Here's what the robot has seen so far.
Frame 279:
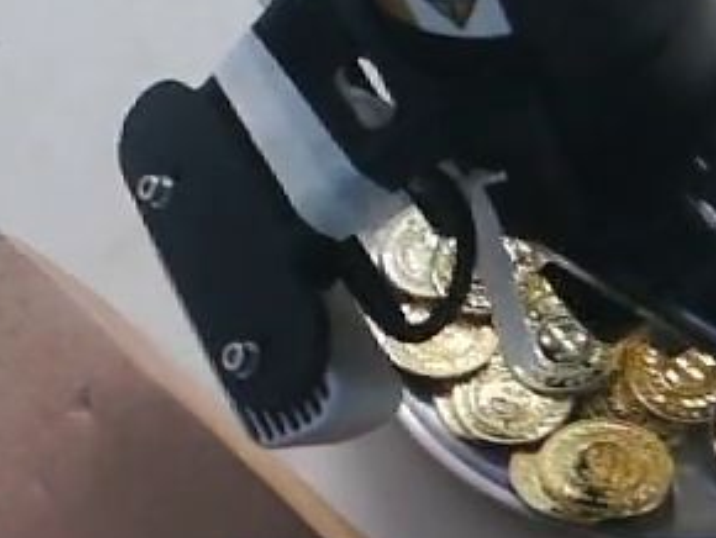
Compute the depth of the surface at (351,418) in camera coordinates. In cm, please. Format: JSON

{"estimate_cm": 23.7}

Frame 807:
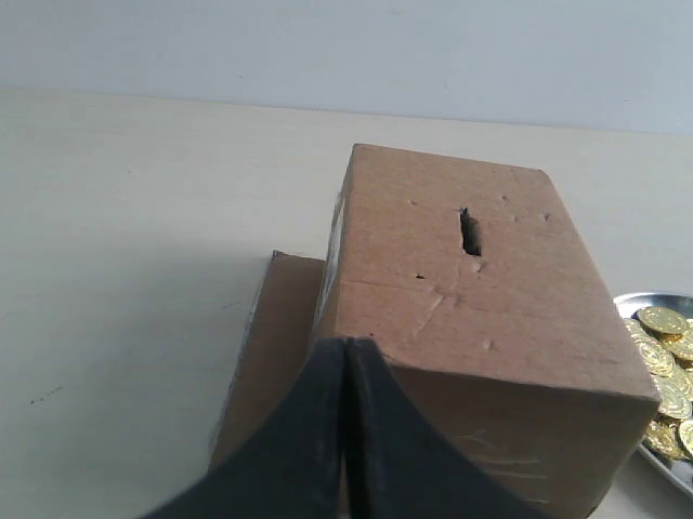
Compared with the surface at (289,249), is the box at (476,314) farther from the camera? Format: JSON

{"estimate": false}

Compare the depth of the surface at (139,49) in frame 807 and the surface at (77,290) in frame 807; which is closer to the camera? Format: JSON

{"estimate": "surface at (77,290) in frame 807"}

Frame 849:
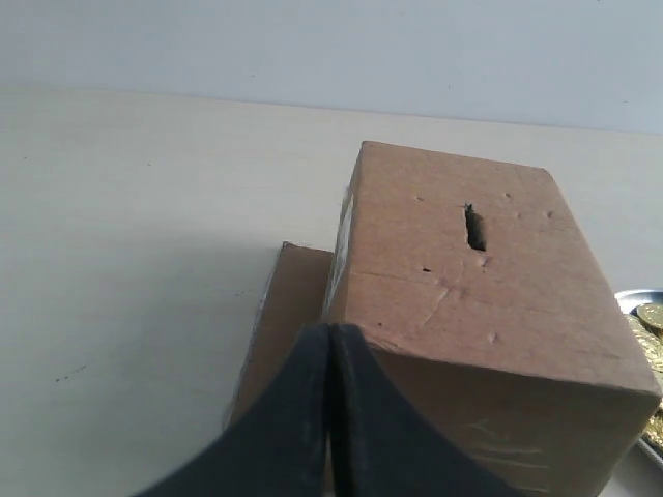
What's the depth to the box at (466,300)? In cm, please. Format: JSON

{"estimate_cm": 23.9}

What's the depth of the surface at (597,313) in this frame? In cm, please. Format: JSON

{"estimate_cm": 24.2}

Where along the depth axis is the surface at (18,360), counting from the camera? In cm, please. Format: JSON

{"estimate_cm": 31.4}

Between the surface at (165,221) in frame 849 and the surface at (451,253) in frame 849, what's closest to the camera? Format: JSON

{"estimate": "surface at (451,253) in frame 849"}

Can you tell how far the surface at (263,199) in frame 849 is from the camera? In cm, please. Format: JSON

{"estimate_cm": 48.8}

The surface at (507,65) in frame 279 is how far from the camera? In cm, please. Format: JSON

{"estimate_cm": 21.4}

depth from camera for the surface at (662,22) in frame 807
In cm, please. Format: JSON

{"estimate_cm": 65.7}

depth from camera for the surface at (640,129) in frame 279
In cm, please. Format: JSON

{"estimate_cm": 23.0}

